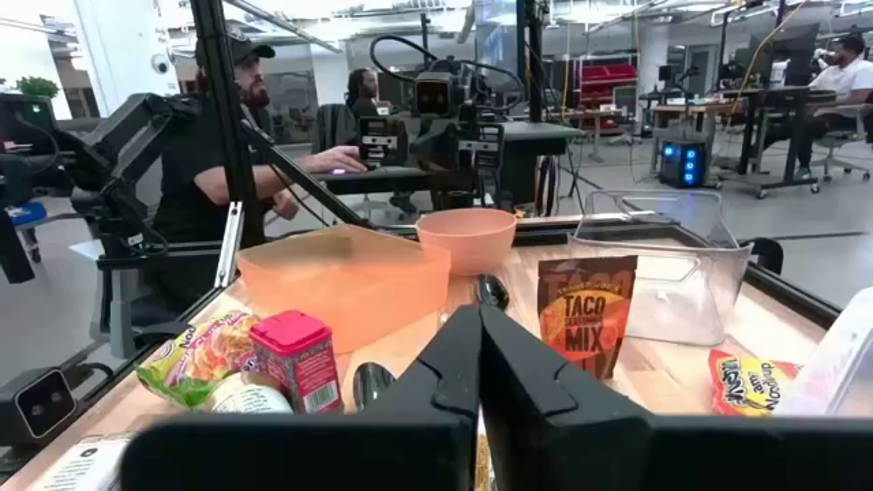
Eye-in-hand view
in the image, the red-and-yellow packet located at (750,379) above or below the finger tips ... below
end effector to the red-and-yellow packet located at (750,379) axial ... 17.3 cm
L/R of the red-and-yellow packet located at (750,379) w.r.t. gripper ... right
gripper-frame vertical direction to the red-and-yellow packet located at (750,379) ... down
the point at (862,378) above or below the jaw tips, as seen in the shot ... below
